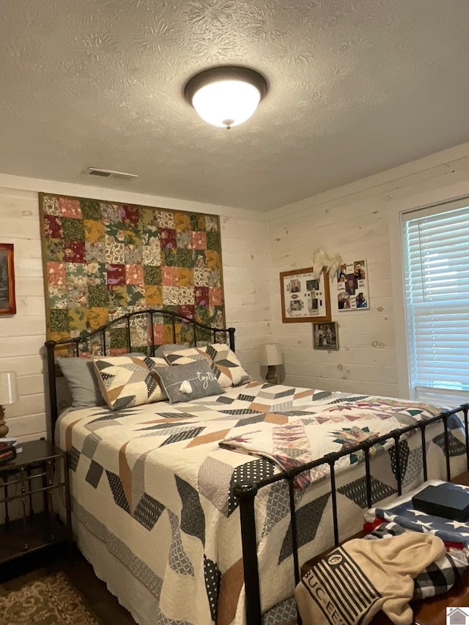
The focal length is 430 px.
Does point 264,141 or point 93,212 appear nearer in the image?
point 264,141

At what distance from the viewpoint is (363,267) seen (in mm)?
3375

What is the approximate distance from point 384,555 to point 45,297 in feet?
8.43

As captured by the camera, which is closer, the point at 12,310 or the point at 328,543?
the point at 328,543

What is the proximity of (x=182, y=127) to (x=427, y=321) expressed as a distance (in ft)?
6.90

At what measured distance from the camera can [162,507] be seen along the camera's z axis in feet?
5.34

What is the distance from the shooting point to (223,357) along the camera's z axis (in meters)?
3.36

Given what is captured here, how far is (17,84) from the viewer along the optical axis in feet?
5.90

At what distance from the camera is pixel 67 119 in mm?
2131

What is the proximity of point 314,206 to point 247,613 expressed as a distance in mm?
3153

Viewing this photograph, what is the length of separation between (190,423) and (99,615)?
918mm

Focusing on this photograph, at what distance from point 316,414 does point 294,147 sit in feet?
5.31

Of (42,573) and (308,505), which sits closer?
(308,505)

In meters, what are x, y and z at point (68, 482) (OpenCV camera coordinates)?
(-0.93, 0.96, 2.41)

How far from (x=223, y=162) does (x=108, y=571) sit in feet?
7.98

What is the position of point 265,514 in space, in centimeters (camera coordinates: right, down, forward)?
(10, 65, 137)

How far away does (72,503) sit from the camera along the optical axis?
2.45 meters

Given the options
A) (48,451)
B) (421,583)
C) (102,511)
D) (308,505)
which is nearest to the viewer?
(421,583)

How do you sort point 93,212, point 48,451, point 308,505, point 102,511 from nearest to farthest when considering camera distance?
point 308,505 < point 102,511 < point 48,451 < point 93,212

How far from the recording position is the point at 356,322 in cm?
346

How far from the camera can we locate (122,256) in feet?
11.0

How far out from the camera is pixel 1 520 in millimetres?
2678

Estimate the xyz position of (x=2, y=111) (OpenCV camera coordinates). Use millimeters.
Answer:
(-1091, -945, 2014)
